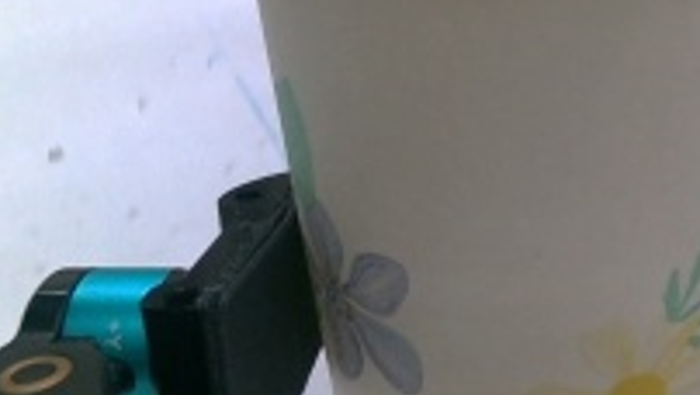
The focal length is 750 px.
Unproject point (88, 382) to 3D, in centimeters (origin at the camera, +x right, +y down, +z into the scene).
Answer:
(-2.1, 1.5, 6.4)

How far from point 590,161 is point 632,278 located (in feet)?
0.040

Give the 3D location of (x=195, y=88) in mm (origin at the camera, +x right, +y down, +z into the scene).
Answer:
(-50, -36, 261)

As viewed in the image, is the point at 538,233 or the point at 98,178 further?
the point at 98,178

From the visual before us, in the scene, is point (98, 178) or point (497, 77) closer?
point (497, 77)

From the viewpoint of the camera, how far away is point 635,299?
0.062 meters

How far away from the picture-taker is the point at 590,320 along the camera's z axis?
0.207 ft

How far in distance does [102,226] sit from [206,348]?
14.5cm

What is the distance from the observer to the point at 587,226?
5.9 centimetres

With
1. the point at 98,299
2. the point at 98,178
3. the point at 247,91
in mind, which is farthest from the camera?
the point at 247,91

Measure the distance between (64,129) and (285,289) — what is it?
0.599ft

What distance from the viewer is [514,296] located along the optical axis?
0.063 m

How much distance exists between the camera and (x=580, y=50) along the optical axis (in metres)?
0.052

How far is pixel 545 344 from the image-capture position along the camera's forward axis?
65mm

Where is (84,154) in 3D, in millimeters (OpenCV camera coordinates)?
(-75, -12, 233)

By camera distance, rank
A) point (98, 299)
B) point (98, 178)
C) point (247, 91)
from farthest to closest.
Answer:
point (247, 91) > point (98, 178) > point (98, 299)

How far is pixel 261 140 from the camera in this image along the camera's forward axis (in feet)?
0.759

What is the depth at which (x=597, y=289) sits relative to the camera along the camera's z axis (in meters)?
0.062

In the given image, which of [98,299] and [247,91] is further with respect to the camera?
[247,91]

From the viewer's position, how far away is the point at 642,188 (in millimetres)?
57

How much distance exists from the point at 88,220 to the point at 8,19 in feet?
0.483

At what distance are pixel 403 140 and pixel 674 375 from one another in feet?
0.113
